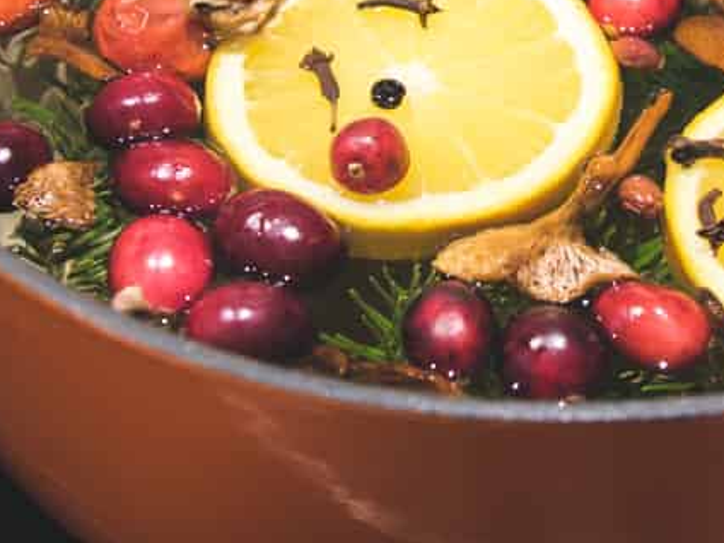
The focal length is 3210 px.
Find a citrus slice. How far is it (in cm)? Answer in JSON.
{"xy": [449, 72], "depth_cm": 54.9}
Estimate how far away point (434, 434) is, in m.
0.44
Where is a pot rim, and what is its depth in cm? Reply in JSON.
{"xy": [677, 405], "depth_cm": 43.3}
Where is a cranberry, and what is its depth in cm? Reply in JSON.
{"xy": [253, 321], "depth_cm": 50.1}
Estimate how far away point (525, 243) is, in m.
0.52
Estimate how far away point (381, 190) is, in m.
0.53
